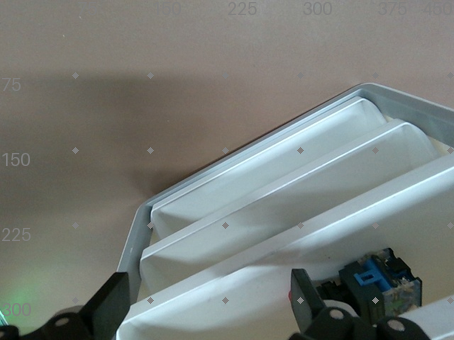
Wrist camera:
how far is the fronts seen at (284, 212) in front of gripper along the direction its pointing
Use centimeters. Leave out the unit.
7.9
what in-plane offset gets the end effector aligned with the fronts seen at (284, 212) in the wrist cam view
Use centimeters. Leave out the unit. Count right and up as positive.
[+5.8, +2.1]
